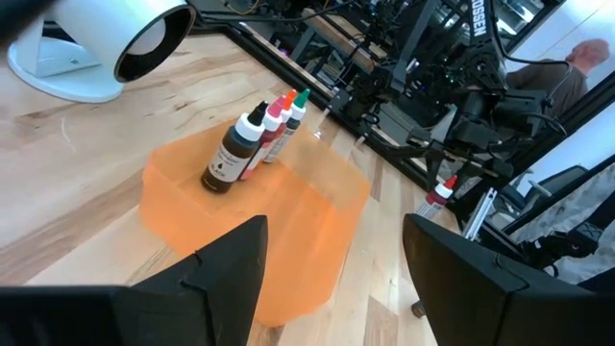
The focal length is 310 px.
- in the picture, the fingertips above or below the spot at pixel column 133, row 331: above
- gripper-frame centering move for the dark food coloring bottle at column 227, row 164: left 0.100 m, down 0.048 m
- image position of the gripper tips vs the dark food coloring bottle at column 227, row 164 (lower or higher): lower
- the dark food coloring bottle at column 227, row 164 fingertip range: 0.249 m
